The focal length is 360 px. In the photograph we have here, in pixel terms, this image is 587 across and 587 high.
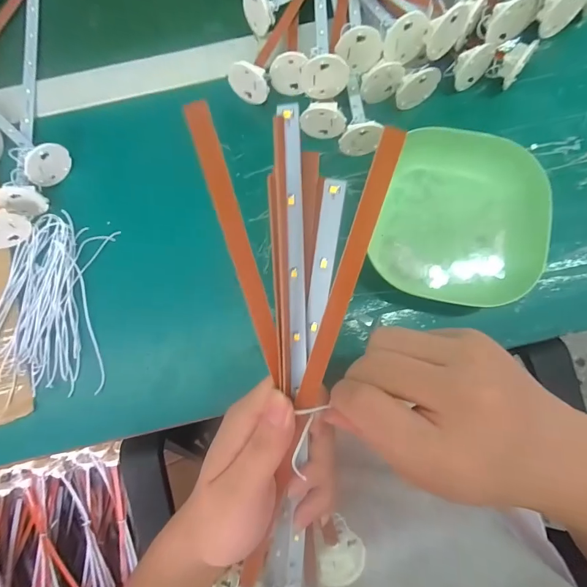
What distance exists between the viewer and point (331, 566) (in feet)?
0.791

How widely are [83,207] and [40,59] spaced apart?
159 millimetres

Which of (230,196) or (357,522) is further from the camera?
(357,522)

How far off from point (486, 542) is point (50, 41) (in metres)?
0.578

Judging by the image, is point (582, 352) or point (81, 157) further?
point (582, 352)

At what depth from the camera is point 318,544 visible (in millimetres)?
244

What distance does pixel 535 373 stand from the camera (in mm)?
469

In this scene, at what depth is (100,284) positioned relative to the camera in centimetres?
32.6

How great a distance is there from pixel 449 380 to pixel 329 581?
17.4 cm

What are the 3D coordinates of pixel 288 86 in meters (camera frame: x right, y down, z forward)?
(-0.005, -0.187, 0.328)

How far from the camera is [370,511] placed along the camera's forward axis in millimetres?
318

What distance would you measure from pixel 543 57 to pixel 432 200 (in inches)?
7.57

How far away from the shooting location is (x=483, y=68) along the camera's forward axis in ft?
1.092

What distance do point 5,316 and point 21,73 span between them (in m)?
0.232

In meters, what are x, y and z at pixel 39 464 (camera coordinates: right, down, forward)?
(-0.567, 0.381, 0.779)

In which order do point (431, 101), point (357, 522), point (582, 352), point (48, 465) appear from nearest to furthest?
point (357, 522)
point (431, 101)
point (48, 465)
point (582, 352)

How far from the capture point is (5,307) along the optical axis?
29.4 centimetres

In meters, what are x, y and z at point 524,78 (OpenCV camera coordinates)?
(0.214, -0.200, 0.347)

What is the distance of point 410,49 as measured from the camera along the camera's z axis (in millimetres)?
311

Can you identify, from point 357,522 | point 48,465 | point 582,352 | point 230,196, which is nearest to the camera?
point 230,196

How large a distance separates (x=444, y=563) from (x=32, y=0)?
0.625 metres

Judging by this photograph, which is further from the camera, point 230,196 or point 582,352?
point 582,352

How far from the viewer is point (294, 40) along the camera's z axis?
1.113 feet
